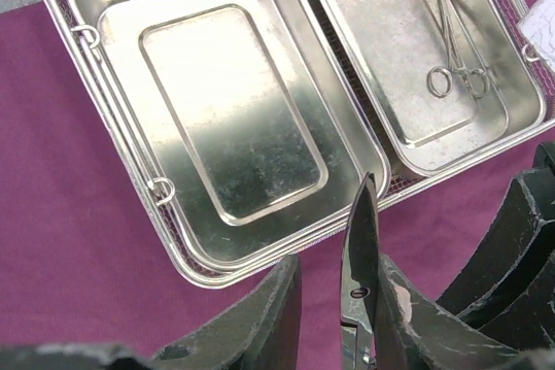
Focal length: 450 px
> I need the approach-axis distance from the fingertips to the shiny two-compartment steel tray at (198, 38).
0.256 m
> How far from the tips of my gripper is the cloth at (34, 265)?
0.264 m
> I'm aiming for the shiny two-compartment steel tray at (198, 38): left or right from here?
left
